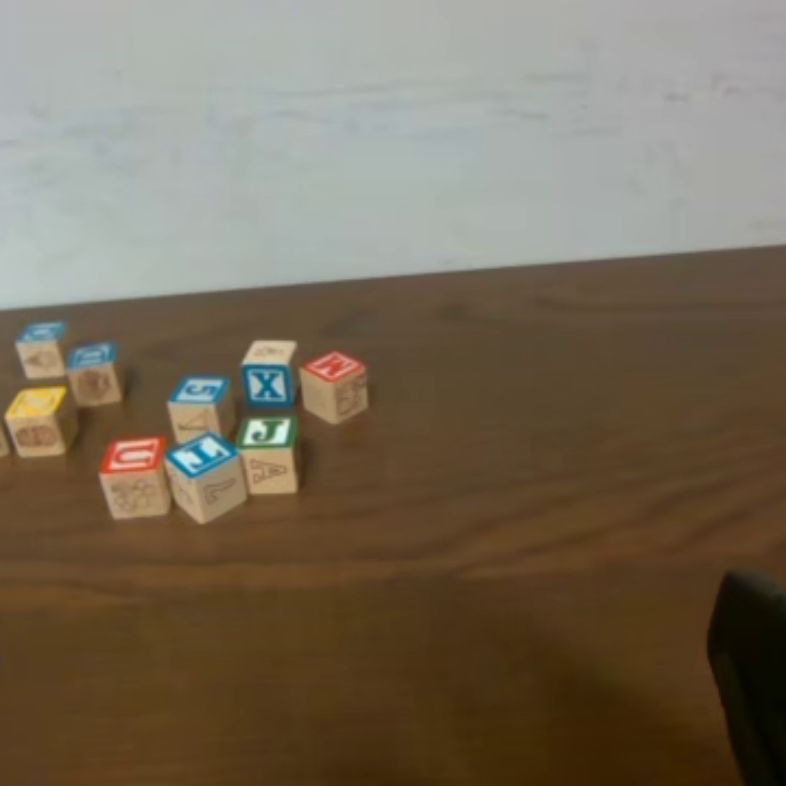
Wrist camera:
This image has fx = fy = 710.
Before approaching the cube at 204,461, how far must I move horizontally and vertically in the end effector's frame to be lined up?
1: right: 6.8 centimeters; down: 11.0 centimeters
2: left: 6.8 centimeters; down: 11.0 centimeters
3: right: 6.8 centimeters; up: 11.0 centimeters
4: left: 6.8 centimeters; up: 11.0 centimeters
2: left: 6.8 centimeters; down: 11.0 centimeters
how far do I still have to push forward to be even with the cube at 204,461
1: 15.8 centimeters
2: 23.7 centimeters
2: 23.7 centimeters
